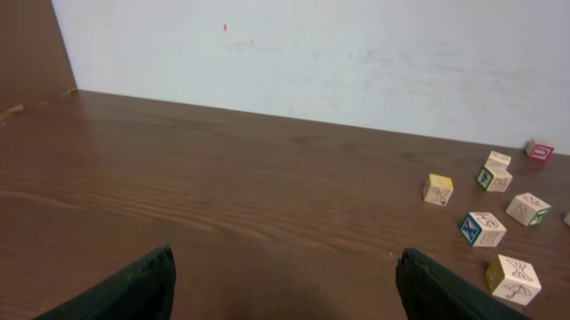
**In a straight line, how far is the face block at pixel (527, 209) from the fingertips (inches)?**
16.7 in.

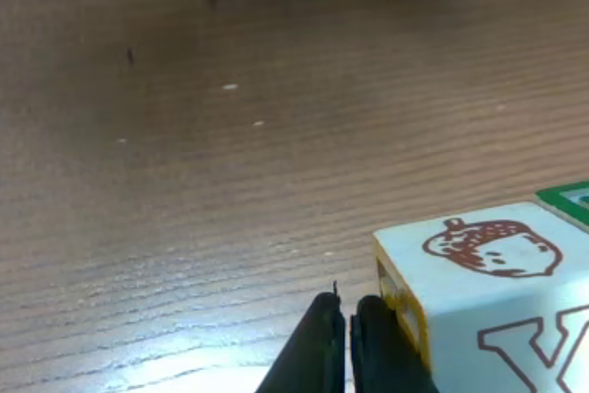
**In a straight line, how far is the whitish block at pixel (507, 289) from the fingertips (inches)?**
1.3 in.

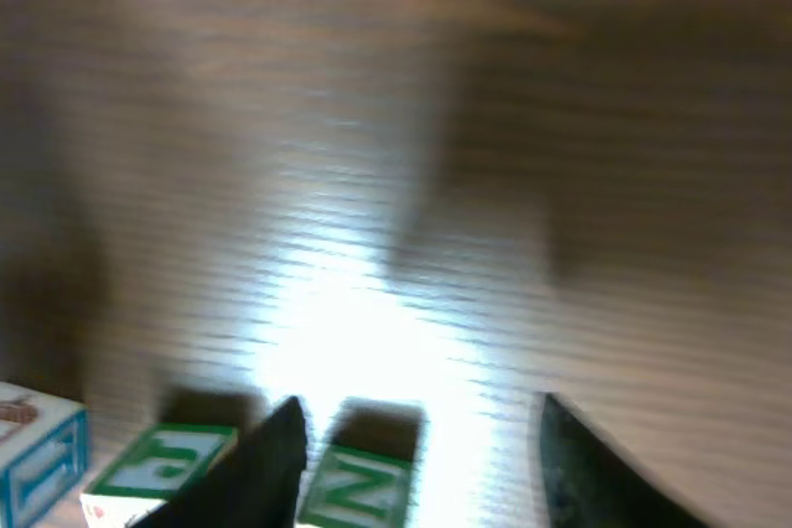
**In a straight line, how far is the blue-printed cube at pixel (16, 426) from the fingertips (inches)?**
4.9 in.

